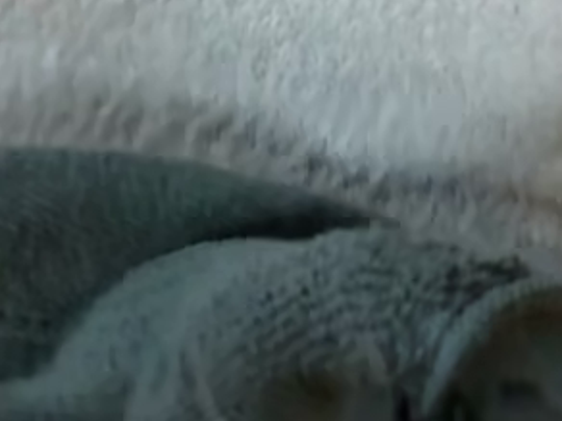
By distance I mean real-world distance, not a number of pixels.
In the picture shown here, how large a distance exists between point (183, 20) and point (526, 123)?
0.109 metres

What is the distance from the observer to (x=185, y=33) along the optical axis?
1.139 feet

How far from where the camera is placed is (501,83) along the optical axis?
30.4 centimetres

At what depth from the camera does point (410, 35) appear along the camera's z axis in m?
0.315

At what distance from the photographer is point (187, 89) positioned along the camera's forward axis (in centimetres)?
34.7

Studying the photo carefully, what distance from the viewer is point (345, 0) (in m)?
0.324

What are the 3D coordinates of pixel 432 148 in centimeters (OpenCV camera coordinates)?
(4.0, -1.7, 31.2)

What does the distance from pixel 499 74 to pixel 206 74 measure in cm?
8.8

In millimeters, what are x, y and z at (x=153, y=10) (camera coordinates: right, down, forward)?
(-38, -59, 353)

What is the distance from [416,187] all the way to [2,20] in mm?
148

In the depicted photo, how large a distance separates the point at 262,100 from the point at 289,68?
1.2 cm

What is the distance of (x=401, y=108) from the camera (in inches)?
12.46

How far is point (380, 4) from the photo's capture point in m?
0.320

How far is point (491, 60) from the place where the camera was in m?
0.305

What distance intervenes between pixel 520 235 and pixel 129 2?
13.9 cm

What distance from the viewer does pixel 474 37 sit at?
30.7 centimetres

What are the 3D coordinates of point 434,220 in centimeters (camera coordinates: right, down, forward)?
(4.1, 0.3, 31.0)

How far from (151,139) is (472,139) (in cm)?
10.0
